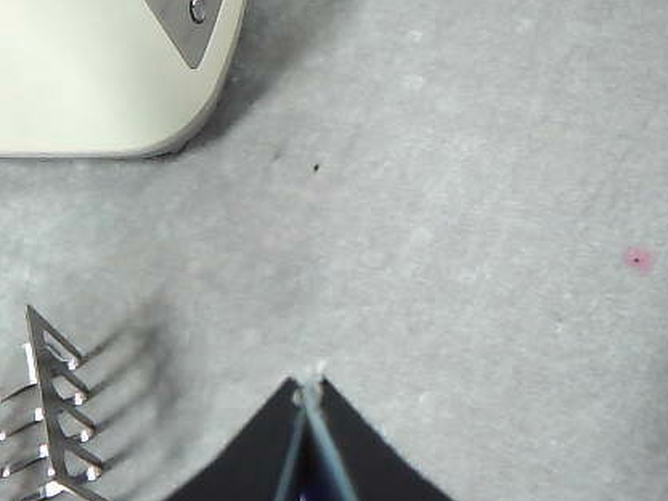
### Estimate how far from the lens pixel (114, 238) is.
40.6 cm

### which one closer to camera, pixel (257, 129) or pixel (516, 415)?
pixel (516, 415)

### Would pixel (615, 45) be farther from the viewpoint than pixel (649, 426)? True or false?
true

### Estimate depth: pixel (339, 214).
37.4 cm

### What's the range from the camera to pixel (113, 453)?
35.2 cm

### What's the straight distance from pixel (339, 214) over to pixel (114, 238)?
13.1 cm

